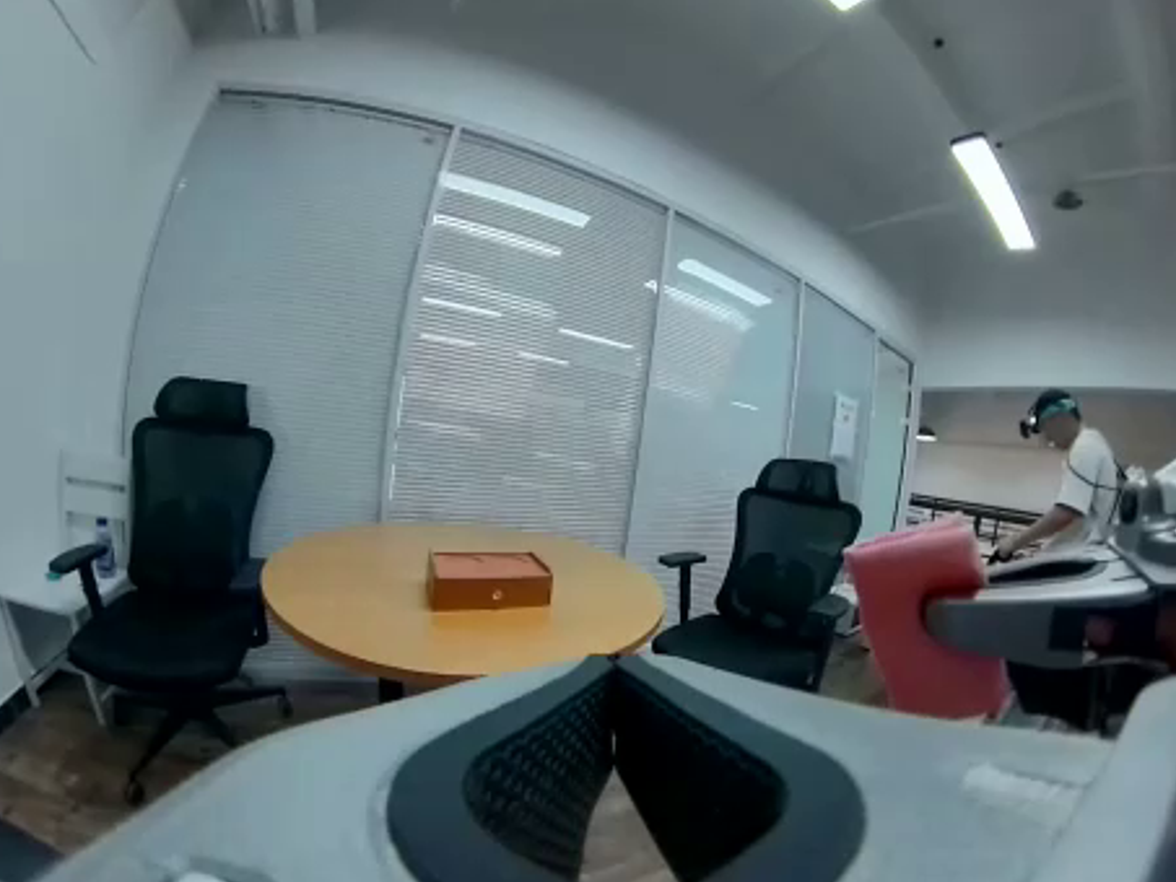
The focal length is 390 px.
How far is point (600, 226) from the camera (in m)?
1.765
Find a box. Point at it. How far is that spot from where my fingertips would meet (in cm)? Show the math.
Where the fingertips would meet: pixel (650, 644), depth ≈ 11.0 cm
Box: pixel (489, 577), depth ≈ 76.2 cm
Forward = object depth - fingertip depth = 76.2 - 11.0 = 65.2 cm
Right of the fingertips ≈ -28.3 cm
Down from the fingertips ≈ 17.9 cm
Total distance = √(forward² + right² + down²) = √(65.2² + (-28.3)² + 17.9²) = 73.3 cm
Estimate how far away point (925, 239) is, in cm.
324.8
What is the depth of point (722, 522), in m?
2.290
